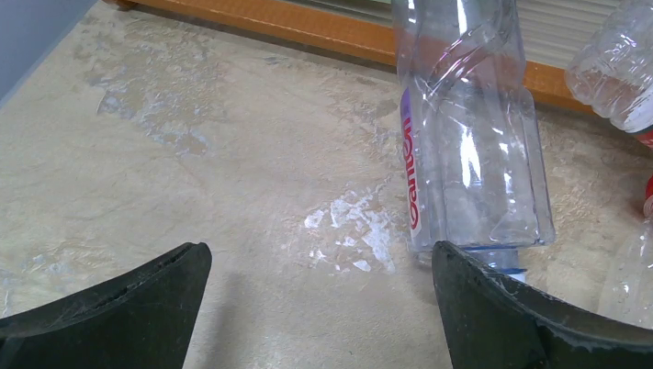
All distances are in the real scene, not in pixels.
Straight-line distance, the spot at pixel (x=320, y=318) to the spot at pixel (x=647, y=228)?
Around 17.2 cm, point to point.
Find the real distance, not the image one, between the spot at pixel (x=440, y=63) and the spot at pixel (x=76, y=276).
About 19.0 cm.
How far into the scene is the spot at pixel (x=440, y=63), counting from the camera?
Roughly 17.0 cm from the viewpoint.
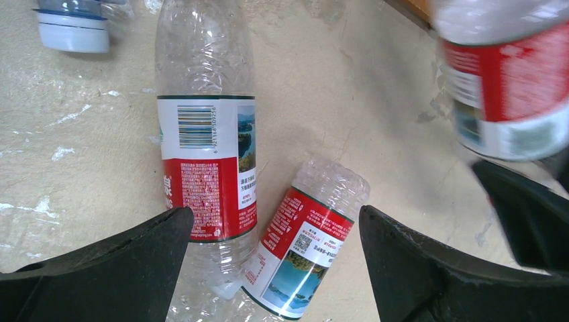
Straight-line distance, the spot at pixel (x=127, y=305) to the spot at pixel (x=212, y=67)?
Around 13.7 cm, point to point.
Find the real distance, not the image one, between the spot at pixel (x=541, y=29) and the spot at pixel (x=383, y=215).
About 10.9 cm.
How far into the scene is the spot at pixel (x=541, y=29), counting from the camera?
Roughly 12.8 cm from the viewpoint.
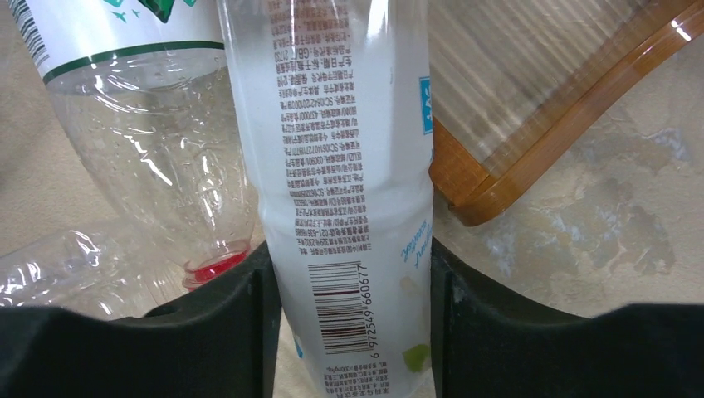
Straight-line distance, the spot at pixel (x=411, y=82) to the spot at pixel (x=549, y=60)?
Around 11.7 cm, point to point.
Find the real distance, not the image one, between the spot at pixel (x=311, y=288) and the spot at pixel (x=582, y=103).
About 12.0 cm.
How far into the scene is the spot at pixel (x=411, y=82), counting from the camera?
Roughly 9.4 cm from the viewpoint.
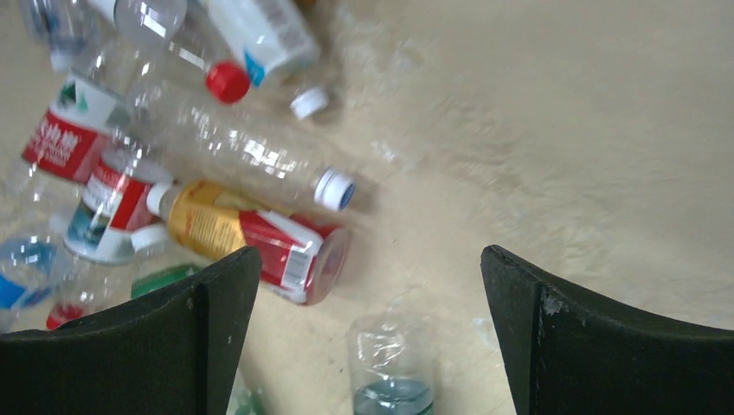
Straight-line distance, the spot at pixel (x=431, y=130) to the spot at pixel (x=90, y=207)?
Around 30.8 cm, point to point.
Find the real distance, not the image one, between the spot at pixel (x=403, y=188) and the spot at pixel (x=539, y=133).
About 11.6 cm.
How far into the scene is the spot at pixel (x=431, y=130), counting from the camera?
Roughly 31.4 cm from the viewpoint.
